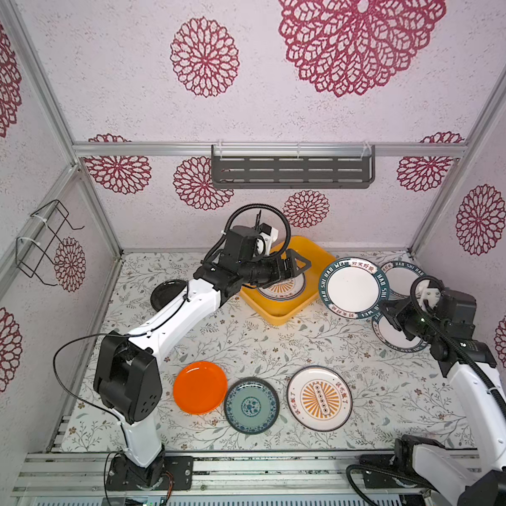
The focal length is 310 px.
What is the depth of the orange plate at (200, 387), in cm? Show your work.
Actual size ≈ 15.5 cm
Edges: (187, 363), (212, 411)
Size in the image = √((212 − 187)² + (411 − 363)²) = 54 px
Depth = focal length × actual size ÷ size in the image = 310 × 15.5 ÷ 54 = 89.0 cm
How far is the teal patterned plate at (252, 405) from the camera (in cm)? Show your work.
Actual size ≈ 15.1 cm
Edges: (224, 405), (279, 405)
Size in the image = 279 − 224 = 55 px
Depth = focal length × actual size ÷ size in the image = 310 × 15.1 ÷ 55 = 85.1 cm
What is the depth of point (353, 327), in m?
1.027
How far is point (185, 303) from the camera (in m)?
0.552
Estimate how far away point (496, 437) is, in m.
0.436
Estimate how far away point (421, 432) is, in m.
0.821
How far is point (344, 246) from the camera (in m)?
1.287
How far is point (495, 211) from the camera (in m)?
0.880
